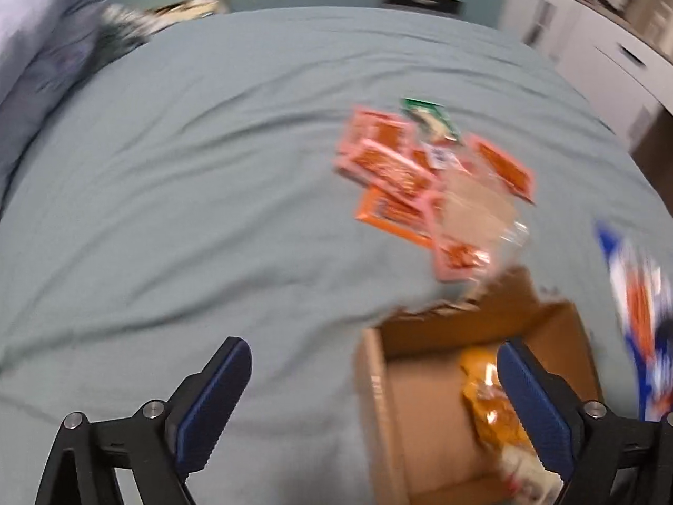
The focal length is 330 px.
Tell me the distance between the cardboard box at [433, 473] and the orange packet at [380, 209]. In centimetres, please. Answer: The distance is about 24.8 centimetres.
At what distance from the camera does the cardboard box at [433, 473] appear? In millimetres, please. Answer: Depth: 191 millimetres.
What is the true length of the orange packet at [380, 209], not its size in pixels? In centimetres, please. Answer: Somewhere around 7.1 centimetres.
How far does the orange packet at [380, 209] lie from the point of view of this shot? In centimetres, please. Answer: The depth is 33.1 centimetres.
